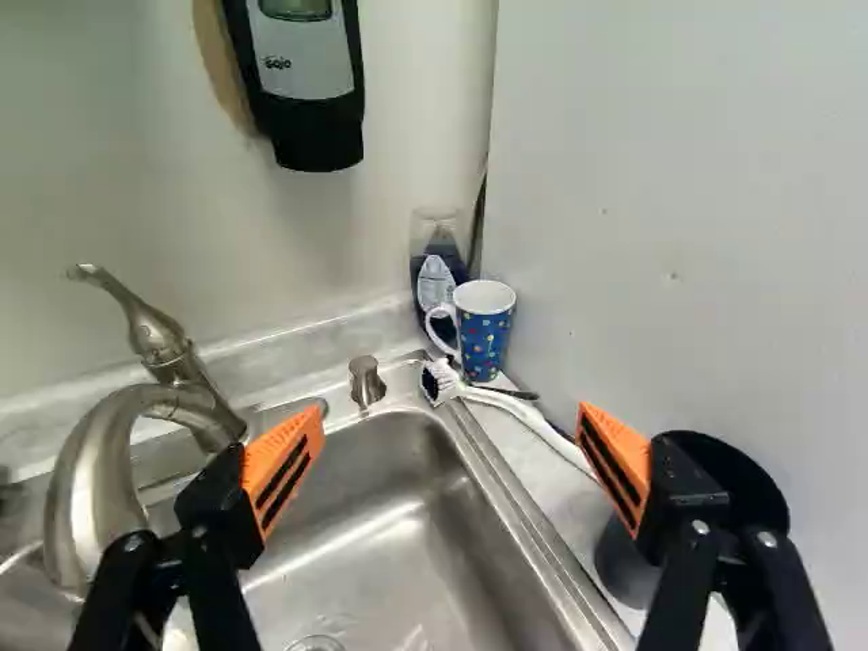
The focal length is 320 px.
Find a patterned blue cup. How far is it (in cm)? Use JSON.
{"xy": [483, 338], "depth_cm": 44.4}
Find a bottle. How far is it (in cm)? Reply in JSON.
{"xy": [438, 278], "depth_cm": 47.0}
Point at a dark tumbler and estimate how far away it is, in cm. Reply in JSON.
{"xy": [627, 563], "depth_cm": 26.0}
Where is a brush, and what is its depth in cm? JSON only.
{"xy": [524, 410], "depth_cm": 43.8}
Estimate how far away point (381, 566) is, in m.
0.48
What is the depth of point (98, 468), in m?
0.19
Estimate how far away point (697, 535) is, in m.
0.10
